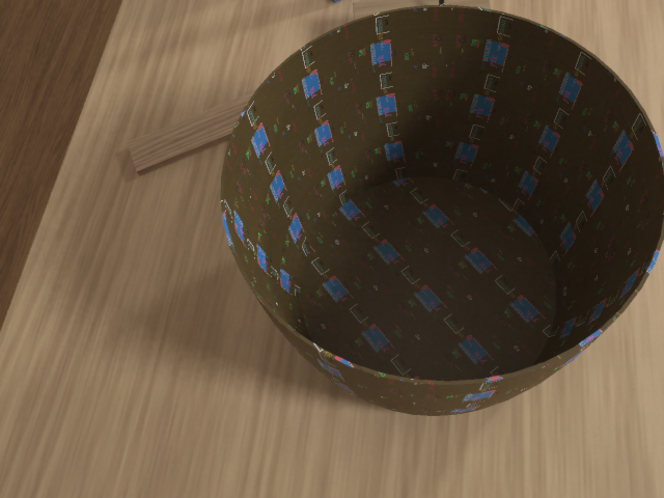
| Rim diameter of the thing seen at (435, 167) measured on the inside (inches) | 9.0 inches |
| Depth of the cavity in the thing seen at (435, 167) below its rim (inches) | 6.5 inches |
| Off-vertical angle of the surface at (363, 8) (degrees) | 90° |
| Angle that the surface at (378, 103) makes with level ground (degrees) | 84° |
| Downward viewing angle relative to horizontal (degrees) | 64° |
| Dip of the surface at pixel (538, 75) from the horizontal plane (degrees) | 88° |
